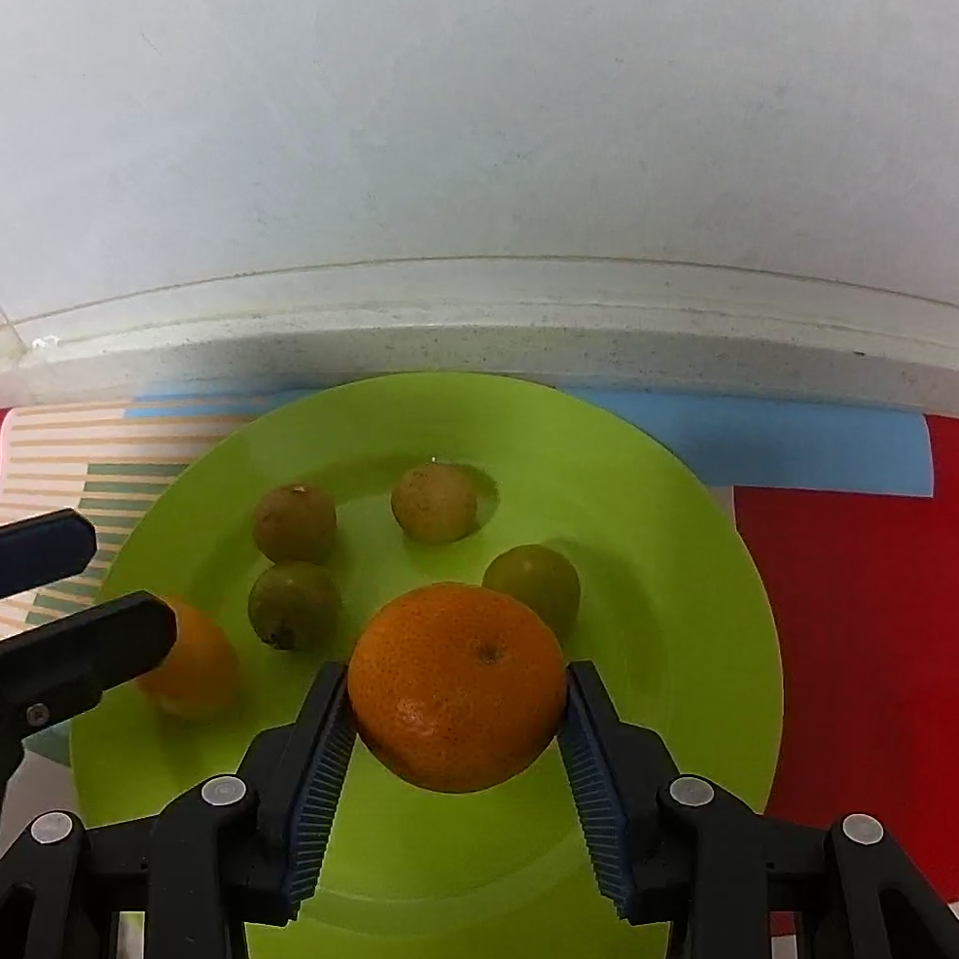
depth at the smaller orange seen at 195,680: 155mm
which nearer the larger orange seen at 455,671 or the green plate: the larger orange
